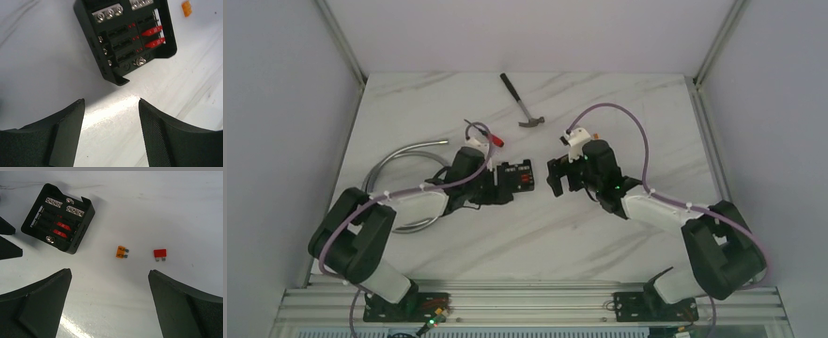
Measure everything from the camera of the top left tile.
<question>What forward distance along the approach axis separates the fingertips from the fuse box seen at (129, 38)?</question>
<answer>0.037 meters.</answer>
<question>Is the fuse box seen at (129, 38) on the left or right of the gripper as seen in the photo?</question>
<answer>Right.</answer>
